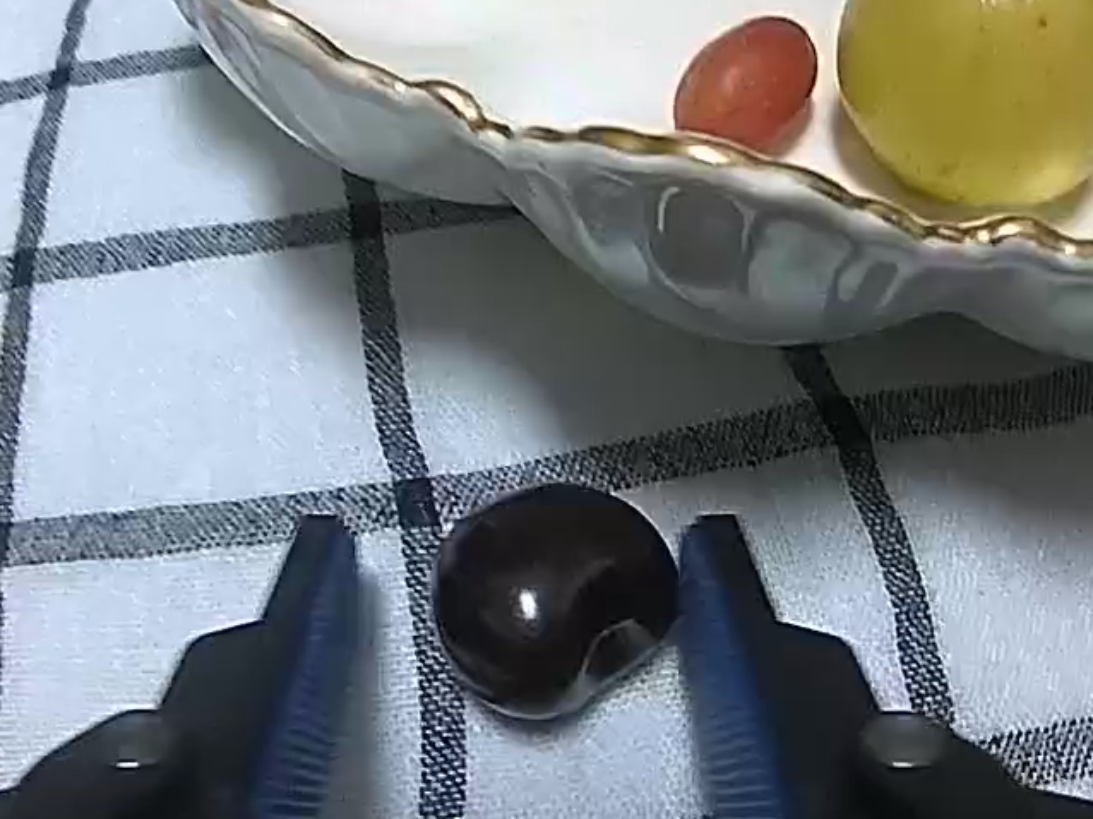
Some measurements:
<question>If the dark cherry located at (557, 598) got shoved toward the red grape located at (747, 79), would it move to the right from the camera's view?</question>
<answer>yes</answer>
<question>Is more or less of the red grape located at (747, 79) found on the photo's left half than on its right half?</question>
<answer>less</answer>
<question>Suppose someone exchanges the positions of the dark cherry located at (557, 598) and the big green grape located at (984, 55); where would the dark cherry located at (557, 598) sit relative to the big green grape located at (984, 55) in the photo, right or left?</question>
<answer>right</answer>
